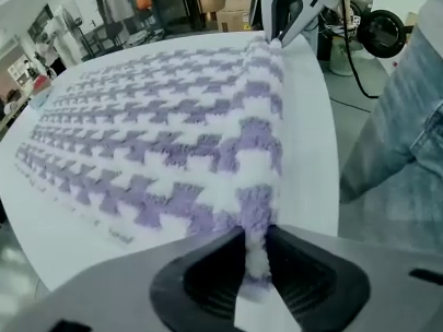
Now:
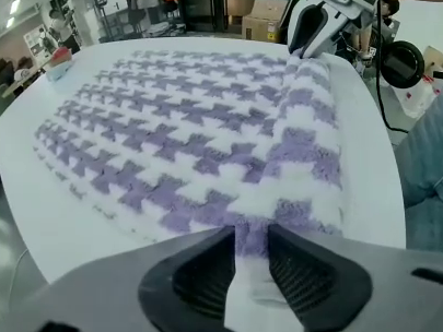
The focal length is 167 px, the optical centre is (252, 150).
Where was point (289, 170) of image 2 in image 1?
[120, 155]
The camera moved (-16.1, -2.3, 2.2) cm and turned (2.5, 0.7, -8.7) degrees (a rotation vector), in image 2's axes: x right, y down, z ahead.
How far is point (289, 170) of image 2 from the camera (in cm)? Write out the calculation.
In image 1: (120, 155)
Lens distortion: too large to triangulate
Estimated depth ≈ 13.0 cm
